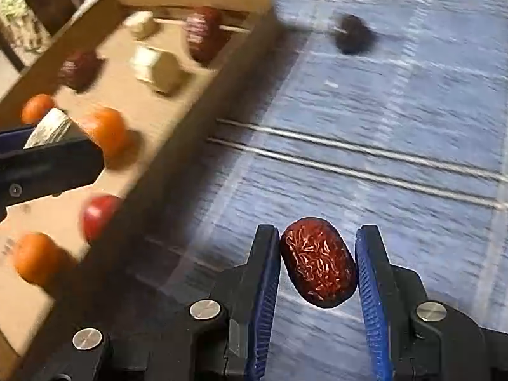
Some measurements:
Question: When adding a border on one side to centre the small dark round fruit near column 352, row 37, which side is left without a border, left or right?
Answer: Left

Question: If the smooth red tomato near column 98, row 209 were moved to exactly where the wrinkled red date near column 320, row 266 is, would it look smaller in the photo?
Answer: No

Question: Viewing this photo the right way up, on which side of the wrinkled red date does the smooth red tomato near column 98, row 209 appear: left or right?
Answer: Left

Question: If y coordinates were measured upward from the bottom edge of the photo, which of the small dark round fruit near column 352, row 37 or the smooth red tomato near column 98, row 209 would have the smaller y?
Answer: The smooth red tomato

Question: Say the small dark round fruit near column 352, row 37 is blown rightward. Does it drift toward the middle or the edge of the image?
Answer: The edge

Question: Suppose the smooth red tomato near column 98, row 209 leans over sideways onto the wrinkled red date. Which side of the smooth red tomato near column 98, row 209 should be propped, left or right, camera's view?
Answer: Right

